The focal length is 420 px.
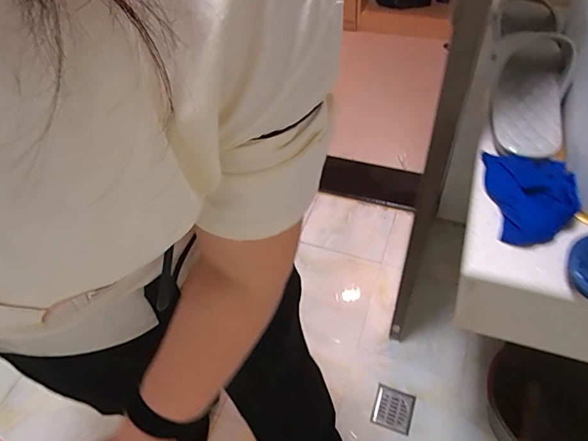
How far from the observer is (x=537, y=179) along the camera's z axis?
52.5cm

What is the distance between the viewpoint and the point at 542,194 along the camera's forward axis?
1.654 feet

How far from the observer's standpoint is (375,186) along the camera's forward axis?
5.228 feet

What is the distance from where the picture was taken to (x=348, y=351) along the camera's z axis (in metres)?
1.212

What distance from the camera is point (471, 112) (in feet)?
2.886

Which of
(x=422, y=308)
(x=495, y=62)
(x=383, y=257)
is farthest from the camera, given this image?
(x=383, y=257)

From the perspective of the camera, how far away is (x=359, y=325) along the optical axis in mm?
1259

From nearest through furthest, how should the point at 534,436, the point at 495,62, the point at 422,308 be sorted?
1. the point at 495,62
2. the point at 534,436
3. the point at 422,308

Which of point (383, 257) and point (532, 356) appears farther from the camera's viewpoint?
point (383, 257)

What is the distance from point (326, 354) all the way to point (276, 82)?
110.7cm

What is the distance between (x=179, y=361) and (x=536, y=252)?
0.420 metres

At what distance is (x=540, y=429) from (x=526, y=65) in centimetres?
87.2

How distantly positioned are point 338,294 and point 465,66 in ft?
2.908

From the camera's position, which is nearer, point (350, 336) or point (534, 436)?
point (534, 436)

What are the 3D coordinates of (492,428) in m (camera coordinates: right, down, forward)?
(0.512, 0.536, 1.050)

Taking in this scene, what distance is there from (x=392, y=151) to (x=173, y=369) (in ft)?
4.764

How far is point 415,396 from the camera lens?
3.702ft

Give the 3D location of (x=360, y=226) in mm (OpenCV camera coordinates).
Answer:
(247, 23, 1521)

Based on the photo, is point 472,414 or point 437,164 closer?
point 437,164

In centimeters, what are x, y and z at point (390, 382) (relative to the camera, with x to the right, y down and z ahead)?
(27.2, 45.5, 115.6)

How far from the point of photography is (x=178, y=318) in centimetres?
37.1

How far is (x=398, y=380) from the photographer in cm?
115.8

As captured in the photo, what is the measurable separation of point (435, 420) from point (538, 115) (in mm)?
841
